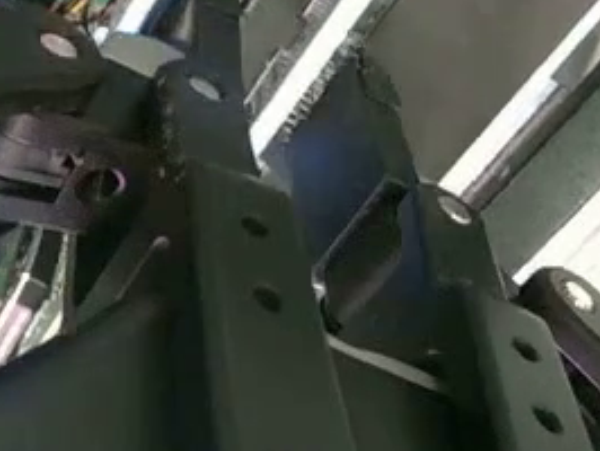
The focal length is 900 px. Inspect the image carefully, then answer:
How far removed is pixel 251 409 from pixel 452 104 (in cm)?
21.0

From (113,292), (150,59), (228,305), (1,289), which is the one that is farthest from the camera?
(1,289)

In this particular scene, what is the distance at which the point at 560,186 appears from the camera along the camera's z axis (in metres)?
0.20

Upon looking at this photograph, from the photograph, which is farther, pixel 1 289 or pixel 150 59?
pixel 1 289

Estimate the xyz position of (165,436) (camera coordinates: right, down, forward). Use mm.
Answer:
(-11, 17, 73)

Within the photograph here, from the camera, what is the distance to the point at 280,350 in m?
0.08

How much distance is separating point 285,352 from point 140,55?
6.1 cm

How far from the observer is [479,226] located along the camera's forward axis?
0.414 feet

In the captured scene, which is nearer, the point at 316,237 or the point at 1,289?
the point at 316,237

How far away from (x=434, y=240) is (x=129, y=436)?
5.6 centimetres

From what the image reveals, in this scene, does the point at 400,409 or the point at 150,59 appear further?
the point at 150,59

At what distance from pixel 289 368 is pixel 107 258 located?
0.131 feet

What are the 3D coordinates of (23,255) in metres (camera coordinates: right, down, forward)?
(-0.108, 0.012, 0.347)

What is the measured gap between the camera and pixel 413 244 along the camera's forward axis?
0.12 meters

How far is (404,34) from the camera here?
0.33 meters

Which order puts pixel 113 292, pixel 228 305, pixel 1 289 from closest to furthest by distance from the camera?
pixel 228 305 < pixel 113 292 < pixel 1 289

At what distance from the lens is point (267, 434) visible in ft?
0.22

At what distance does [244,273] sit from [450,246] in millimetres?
42

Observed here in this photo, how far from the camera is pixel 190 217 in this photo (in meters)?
0.09

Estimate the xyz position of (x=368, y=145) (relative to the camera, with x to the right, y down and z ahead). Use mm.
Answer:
(10, -12, 132)

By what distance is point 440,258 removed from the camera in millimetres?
114

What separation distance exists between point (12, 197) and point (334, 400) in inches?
1.84

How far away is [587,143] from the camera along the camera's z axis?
0.19 metres
